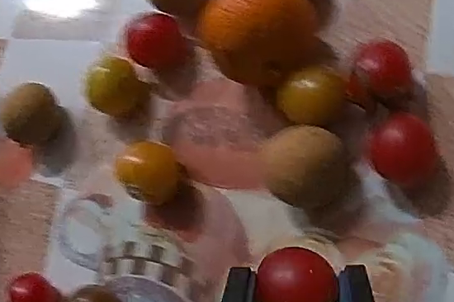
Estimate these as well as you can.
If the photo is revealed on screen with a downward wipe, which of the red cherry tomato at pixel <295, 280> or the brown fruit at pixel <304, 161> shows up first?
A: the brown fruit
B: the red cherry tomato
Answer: A: the brown fruit
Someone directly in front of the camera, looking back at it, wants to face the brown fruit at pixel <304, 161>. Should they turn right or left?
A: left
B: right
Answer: A: left
